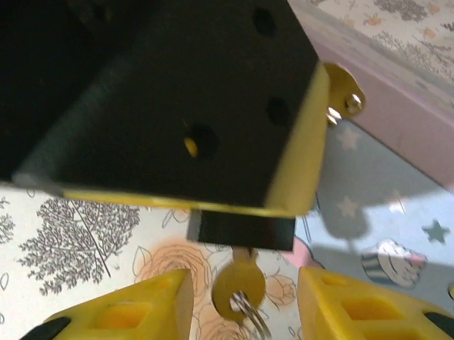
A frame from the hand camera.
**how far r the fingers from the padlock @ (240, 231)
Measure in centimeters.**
My estimate: 2.4cm.

